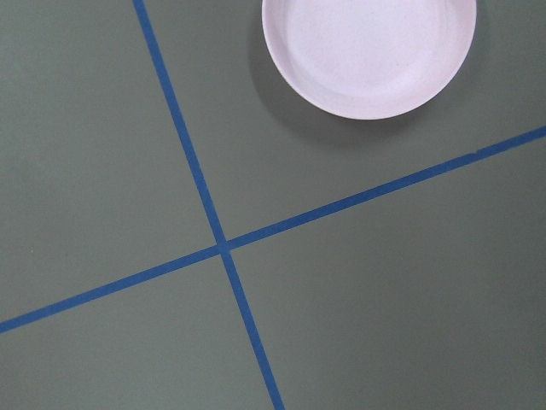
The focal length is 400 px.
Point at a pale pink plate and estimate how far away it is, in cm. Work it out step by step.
Pixel: (363, 59)
Opposite edges: (273, 59), (463, 59)
Apparent size = 463 − 273 = 190 px
Physical size ≈ 17.9 cm
Depth = focal length × physical size ÷ apparent size = 400 × 17.9 ÷ 190 = 37.7 cm
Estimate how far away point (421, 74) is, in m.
0.381
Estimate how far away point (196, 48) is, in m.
0.391
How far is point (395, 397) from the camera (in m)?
0.399
